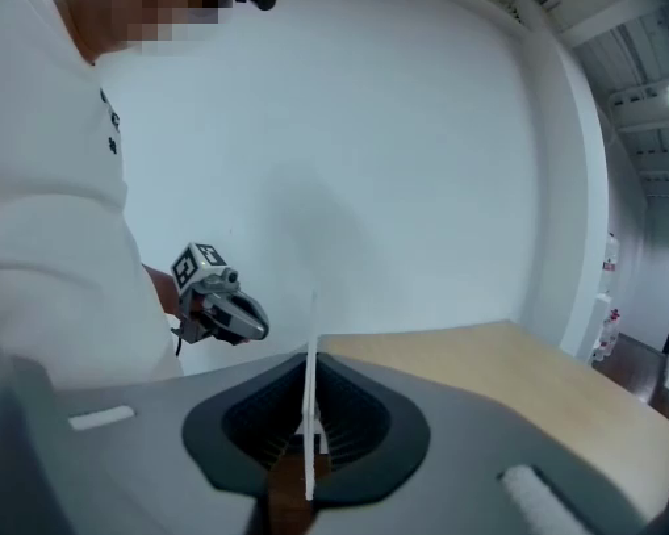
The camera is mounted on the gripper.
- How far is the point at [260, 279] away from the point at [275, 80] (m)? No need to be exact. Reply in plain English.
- Straight-line distance, the point at [260, 279] to the point at [275, 80]: 0.75 metres.
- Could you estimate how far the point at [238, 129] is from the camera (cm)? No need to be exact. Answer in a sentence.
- Along the camera's viewing axis, the point at [238, 129] is 56 centimetres out.
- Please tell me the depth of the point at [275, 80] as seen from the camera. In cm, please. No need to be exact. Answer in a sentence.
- The depth of the point at [275, 80] is 54 centimetres.
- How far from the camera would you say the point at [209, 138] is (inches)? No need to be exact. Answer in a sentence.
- Measured from the camera, the point at [209, 138] is 22 inches away.
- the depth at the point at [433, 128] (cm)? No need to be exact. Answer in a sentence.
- The point at [433, 128] lies at roughly 65 centimetres from the camera.
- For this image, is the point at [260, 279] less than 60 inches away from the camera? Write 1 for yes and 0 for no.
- 1
